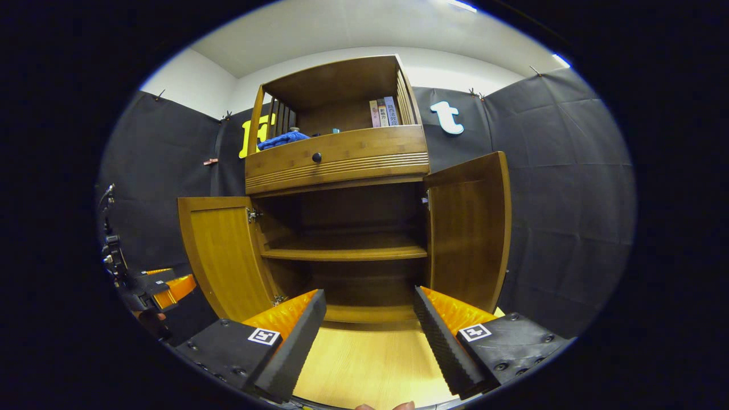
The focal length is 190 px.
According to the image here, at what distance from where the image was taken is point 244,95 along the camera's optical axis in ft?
3.114

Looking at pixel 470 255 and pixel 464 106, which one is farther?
pixel 464 106

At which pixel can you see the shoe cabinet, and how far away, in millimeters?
(342, 228), 895 millimeters

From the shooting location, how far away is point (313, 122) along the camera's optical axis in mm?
867

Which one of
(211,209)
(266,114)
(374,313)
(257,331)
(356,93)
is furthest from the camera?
(266,114)

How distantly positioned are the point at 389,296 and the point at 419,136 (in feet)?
2.249

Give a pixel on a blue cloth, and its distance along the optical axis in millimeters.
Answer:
(282, 138), 518 millimeters

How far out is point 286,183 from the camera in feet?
1.575

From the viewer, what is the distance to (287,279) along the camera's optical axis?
26.80 inches

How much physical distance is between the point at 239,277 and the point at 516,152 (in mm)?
1487

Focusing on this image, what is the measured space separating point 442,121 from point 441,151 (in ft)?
0.819

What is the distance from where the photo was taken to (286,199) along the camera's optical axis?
2.501 ft

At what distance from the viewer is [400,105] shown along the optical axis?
0.717 meters

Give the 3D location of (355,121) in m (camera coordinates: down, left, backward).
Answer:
(-0.517, 0.054, -0.846)

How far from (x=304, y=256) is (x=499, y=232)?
1.700 feet

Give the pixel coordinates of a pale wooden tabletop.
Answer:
(370, 365)

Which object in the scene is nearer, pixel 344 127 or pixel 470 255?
pixel 470 255

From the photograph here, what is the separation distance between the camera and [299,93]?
2.195 ft

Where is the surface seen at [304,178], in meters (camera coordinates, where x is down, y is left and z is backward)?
(-0.096, 0.168, -0.475)

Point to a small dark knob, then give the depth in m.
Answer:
(315,157), 0.448 m

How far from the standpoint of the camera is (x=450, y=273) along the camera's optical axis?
33.1 cm
